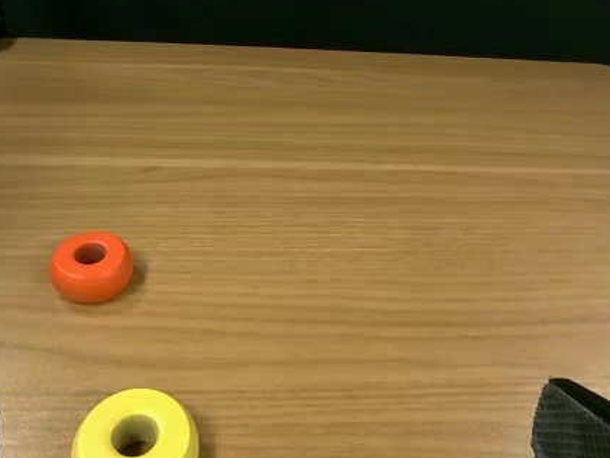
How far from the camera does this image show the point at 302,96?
0.513 metres

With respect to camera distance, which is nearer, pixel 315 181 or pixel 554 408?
pixel 554 408

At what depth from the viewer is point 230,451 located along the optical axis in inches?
9.41

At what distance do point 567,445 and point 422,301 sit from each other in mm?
237

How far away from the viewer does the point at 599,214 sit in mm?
416

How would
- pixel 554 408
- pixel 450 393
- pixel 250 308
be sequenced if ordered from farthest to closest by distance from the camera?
pixel 250 308 > pixel 450 393 > pixel 554 408

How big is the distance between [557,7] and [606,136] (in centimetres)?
27.0

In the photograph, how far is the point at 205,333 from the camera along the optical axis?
0.286 metres

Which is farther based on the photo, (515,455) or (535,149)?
(535,149)

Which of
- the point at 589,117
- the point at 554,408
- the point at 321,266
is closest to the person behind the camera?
the point at 554,408

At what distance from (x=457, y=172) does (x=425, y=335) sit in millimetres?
175

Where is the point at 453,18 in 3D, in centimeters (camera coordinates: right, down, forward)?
(18.4, -26.4, 70.1)

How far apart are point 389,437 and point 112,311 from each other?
0.151 meters

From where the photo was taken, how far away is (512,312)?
32.6 centimetres

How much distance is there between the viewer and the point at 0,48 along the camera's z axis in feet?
1.728

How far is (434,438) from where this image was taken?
0.257m

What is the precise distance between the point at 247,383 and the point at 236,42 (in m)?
0.542

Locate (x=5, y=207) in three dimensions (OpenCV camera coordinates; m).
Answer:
(-0.191, -0.014, 0.343)

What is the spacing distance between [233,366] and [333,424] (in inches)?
2.14

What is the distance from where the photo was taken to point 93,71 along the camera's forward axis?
0.508 metres

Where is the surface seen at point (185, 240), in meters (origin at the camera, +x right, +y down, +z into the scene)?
(-0.073, 0.007, 0.340)

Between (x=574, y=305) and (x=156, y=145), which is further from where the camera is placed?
(x=156, y=145)

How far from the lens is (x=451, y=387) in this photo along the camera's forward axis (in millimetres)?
280
